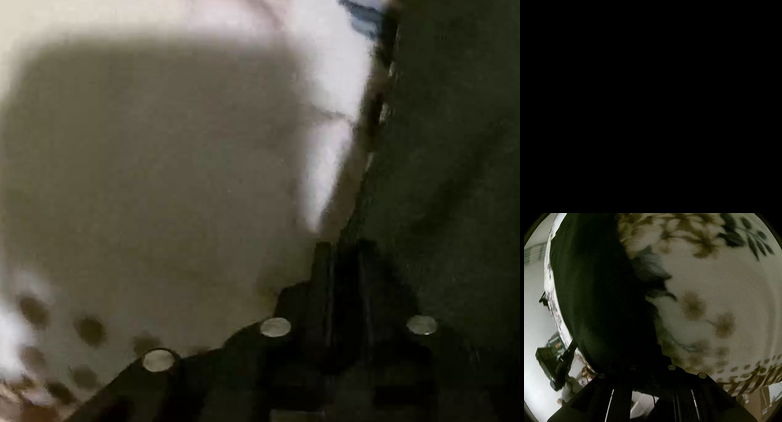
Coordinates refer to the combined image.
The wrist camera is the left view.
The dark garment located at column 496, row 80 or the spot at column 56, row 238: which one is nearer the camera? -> That would be the spot at column 56, row 238.
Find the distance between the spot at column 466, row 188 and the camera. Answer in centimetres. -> The depth is 15.1 cm.
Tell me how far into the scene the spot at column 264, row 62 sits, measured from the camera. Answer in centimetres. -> The depth is 12.7 cm.
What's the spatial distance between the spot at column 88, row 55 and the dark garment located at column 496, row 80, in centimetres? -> Close to 18.3 cm.
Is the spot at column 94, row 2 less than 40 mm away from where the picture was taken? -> No.
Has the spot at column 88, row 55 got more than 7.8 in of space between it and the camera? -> No.
